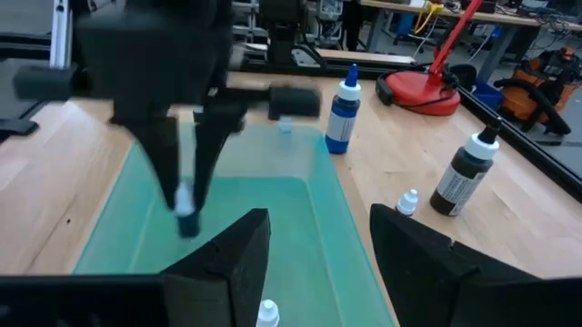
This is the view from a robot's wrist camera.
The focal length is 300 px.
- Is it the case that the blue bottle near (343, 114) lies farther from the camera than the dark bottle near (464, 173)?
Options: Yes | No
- Yes
